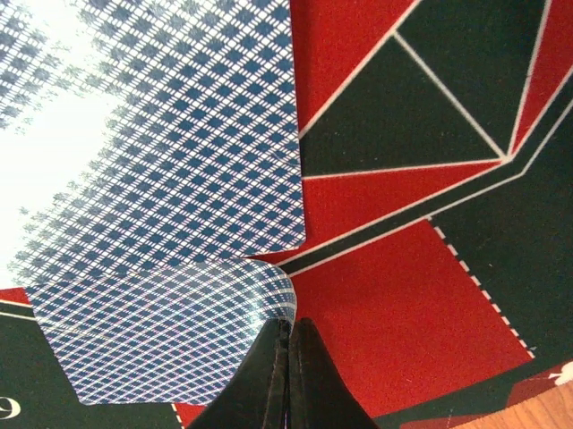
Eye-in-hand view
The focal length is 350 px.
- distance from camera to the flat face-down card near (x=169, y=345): 4 inches
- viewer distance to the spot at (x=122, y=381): 5 inches
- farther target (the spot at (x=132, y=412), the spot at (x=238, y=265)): the spot at (x=132, y=412)
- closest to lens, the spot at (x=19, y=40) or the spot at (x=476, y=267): the spot at (x=19, y=40)
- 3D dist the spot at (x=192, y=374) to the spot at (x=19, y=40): 4 inches
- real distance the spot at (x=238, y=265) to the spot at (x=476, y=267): 3 inches
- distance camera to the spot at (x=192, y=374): 4 inches
